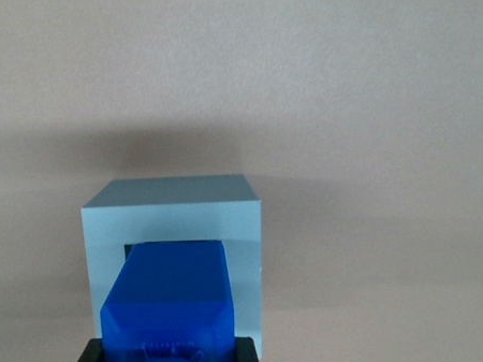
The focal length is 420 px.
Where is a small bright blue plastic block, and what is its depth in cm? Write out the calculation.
Position in the image: (167, 309)
Edges: (102, 337), (233, 332)
Span in the image = √((233 − 102)² + (337 − 332)²) = 131 px
True span ≈ 4.4 cm
Distance = focal length × true span ÷ span in the image = 420 × 4.4 ÷ 131 = 14.1 cm
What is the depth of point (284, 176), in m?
0.285
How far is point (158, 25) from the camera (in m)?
0.263
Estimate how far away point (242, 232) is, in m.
0.211
